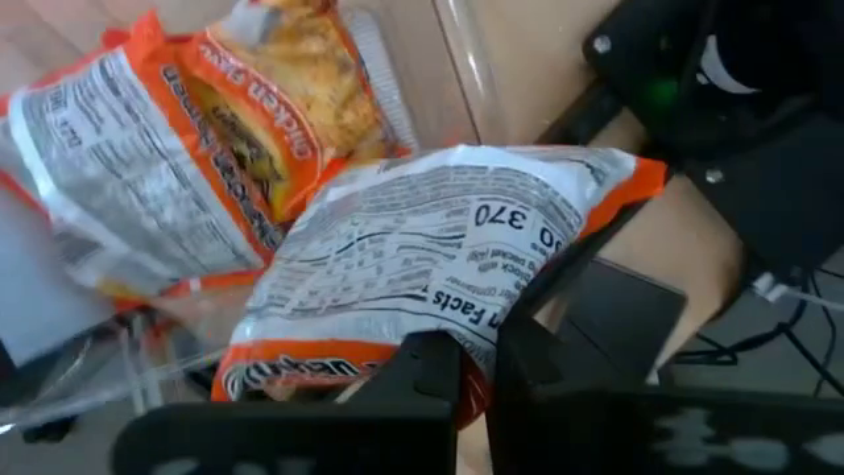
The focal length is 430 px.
Q: Along the camera's axes, how far is it from the orange-edged Maruchan noodle packet at x=150, y=199 to the orange-trimmed noodle packet at x=273, y=63 in each of left/right, up/down and forward/back? I need it in centimeters. Use signs: + is right and up and forward.
A: +6, +6, -1
Q: Looking at the gripper camera image, is the orange-edged Maruchan noodle packet at x=150, y=199 narrower than 5.8 centimetres? (yes/no)
A: No.
